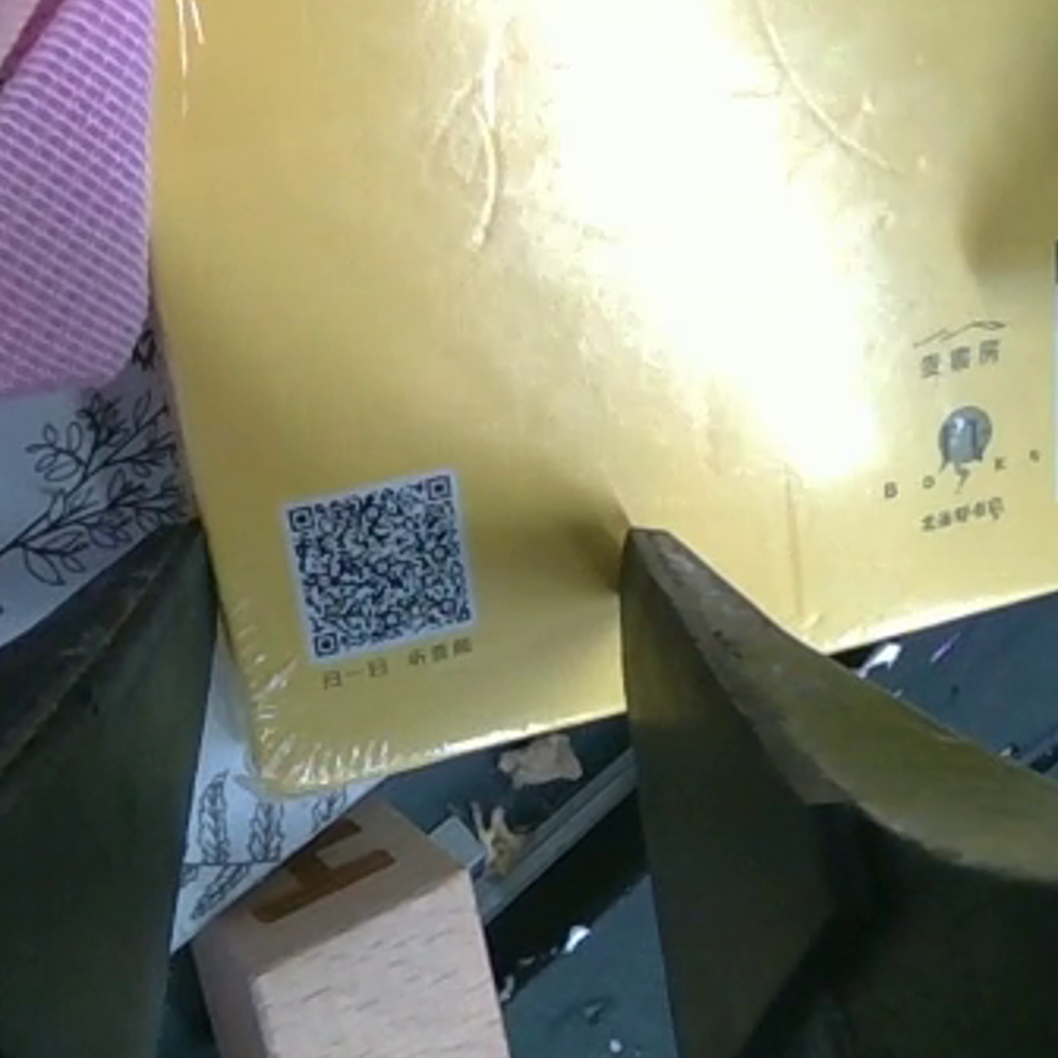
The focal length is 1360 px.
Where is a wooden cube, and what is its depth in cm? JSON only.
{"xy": [357, 987], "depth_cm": 16.0}
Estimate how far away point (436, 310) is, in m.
0.140
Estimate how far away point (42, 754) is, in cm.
8.4
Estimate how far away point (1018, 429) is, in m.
0.159
